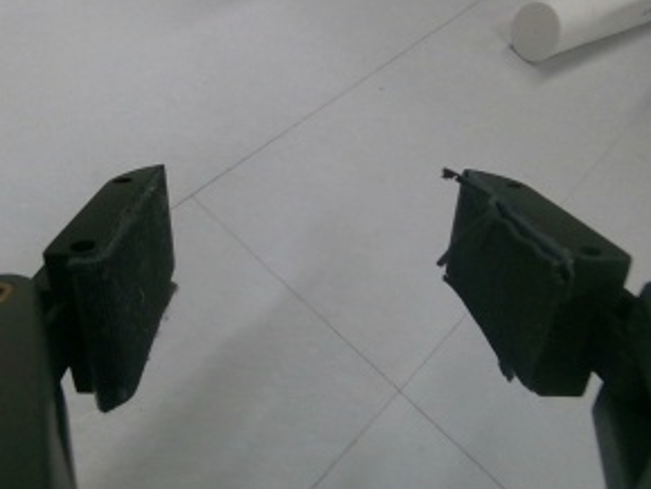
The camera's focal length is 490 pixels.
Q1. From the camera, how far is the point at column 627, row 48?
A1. 244 millimeters

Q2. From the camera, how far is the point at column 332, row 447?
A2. 130 millimeters

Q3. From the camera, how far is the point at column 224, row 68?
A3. 202 millimeters

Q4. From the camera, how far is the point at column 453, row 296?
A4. 160 millimeters

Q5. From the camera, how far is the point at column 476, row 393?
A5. 144 millimeters

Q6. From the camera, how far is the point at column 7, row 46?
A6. 193 millimeters

